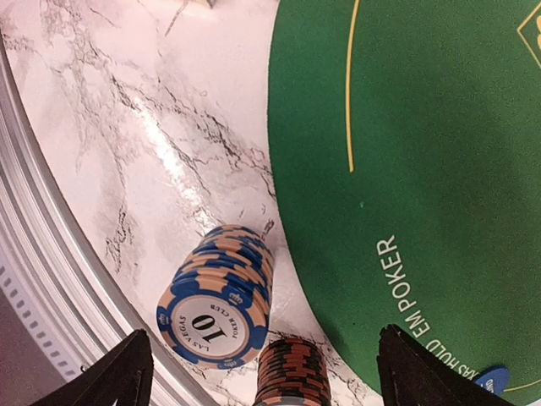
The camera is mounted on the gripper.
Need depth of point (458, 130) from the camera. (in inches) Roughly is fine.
5 inches.
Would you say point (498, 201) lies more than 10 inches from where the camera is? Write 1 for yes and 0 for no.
0
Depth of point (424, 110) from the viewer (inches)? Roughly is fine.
5 inches.
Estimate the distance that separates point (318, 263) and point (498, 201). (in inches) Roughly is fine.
4 inches.
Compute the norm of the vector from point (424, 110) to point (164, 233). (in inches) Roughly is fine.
6 inches.
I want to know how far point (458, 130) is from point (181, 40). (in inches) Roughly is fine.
6 inches.
